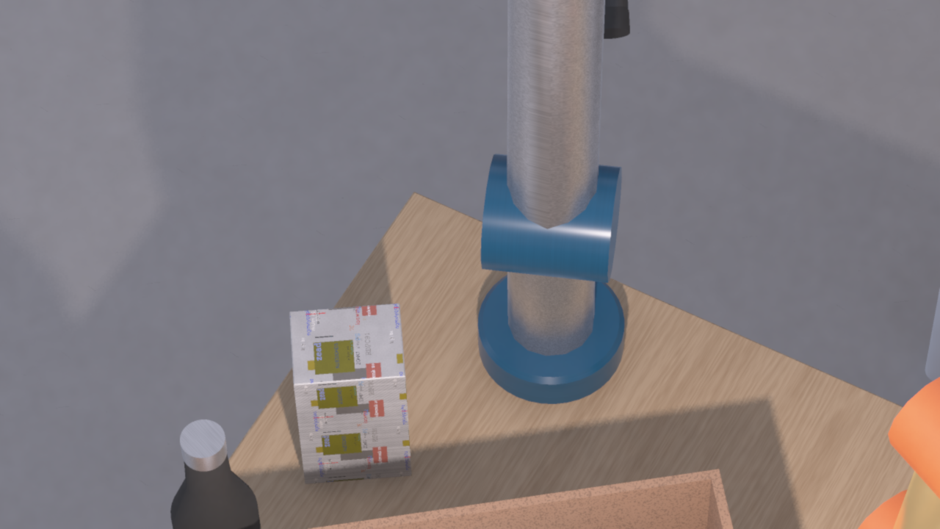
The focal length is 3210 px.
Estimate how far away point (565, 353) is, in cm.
239.3
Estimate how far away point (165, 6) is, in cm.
349.3
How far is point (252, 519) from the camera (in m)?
2.194
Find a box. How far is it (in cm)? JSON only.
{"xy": [350, 393], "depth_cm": 227.7}
